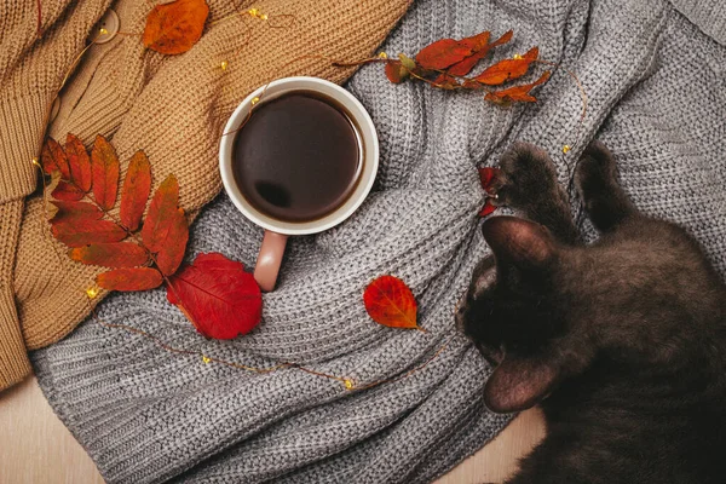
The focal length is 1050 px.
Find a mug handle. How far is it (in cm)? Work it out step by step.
Pixel: (270, 259)
Opposite edges: (263, 289), (276, 232)
Size in the image = √((276 − 263)² + (289 − 232)²) = 58 px
Physical size ≈ 3.3 cm
Depth = focal length × physical size ÷ size in the image = 1050 × 3.3 ÷ 58 = 59.7 cm
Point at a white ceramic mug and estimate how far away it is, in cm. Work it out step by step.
Pixel: (301, 228)
Opposite edges: (258, 281), (328, 82)
Size in the image = √((328 − 258)² + (281 − 82)²) = 211 px
Physical size ≈ 12.0 cm
Depth = focal length × physical size ÷ size in the image = 1050 × 12.0 ÷ 211 = 59.7 cm
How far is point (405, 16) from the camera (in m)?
0.641
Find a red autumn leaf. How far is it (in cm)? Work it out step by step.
Pixel: (217, 297)
Opposite edges: (176, 274), (259, 321)
Size in the image = √((259 − 176)² + (321 − 274)²) = 95 px
Physical size ≈ 5.6 cm
Depth = focal length × physical size ÷ size in the image = 1050 × 5.6 ÷ 95 = 61.9 cm
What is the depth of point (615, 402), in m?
0.608
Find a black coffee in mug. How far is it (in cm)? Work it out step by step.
Pixel: (297, 157)
Opposite edges: (253, 206), (341, 107)
Size in the image = √((341 − 253)² + (206 − 107)²) = 132 px
Physical size ≈ 7.8 cm
Depth = focal length × physical size ÷ size in the image = 1050 × 7.8 ÷ 132 = 62.0 cm
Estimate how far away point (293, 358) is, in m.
0.637
